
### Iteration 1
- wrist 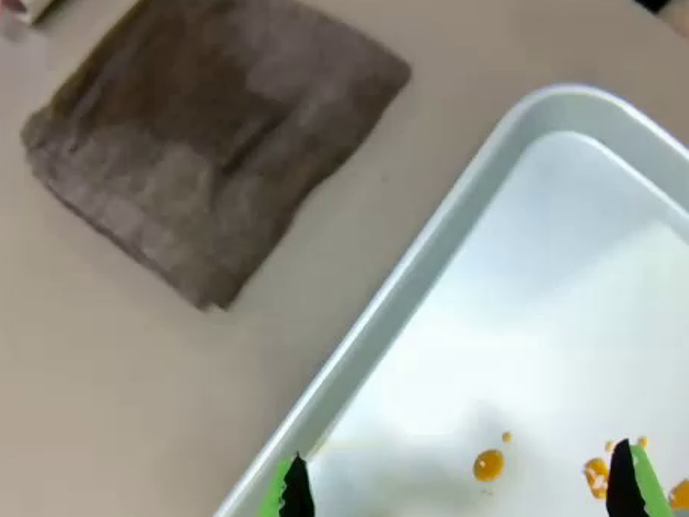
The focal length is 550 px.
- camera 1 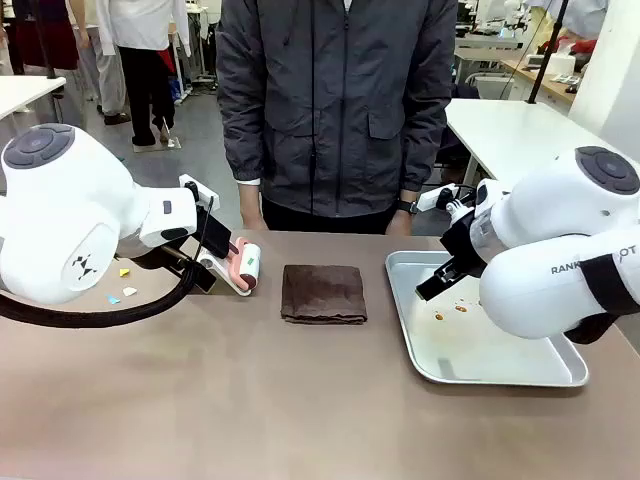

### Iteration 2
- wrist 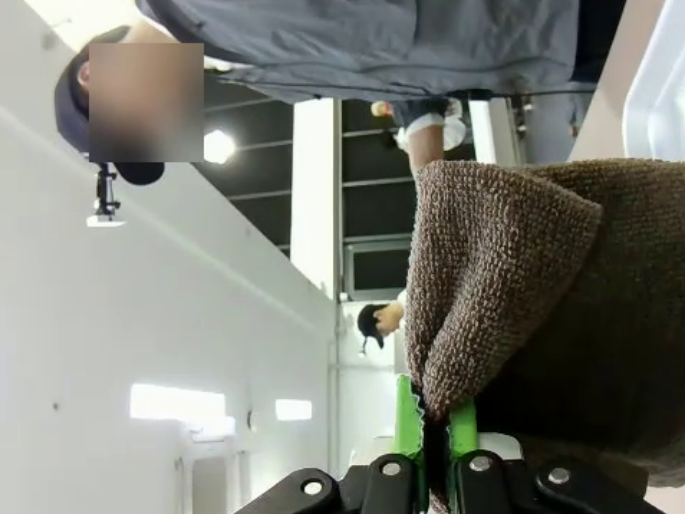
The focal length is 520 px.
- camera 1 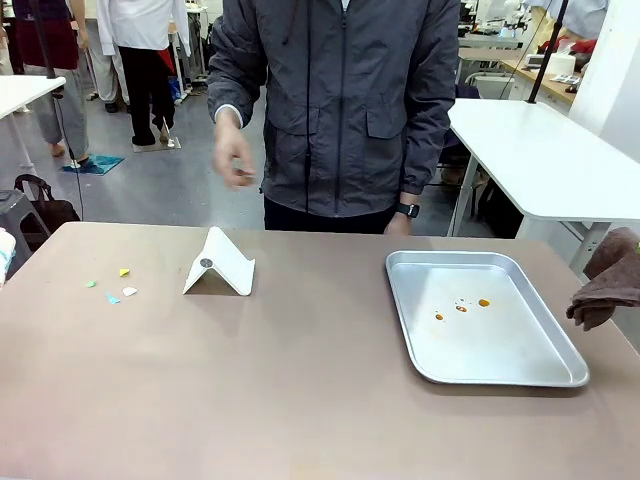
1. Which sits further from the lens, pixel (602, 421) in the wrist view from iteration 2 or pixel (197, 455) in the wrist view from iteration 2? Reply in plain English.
The more distant is pixel (197, 455) in the wrist view from iteration 2.
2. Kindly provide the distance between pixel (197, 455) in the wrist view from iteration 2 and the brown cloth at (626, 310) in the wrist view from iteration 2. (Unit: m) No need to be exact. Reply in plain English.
Roughly 3.16 m.
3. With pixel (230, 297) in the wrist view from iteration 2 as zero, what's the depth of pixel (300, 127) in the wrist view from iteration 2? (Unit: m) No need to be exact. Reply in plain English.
3.08 m behind.
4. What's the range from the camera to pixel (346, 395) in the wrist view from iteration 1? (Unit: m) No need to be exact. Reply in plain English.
That's 0.23 m.
